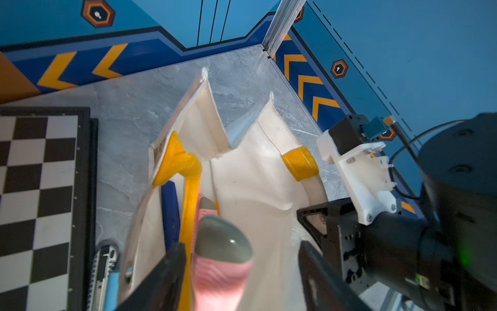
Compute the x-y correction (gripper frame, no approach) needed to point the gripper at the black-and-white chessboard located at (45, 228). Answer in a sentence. The in-plane displacement from the gripper axis to the black-and-white chessboard located at (45, 228) amounts to 25.8 cm left and 9.6 cm down.
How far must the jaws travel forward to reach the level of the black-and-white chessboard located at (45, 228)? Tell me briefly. Around 9.8 cm to go.
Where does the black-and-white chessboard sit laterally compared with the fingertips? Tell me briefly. 25.8 cm left to line up with the black-and-white chessboard.
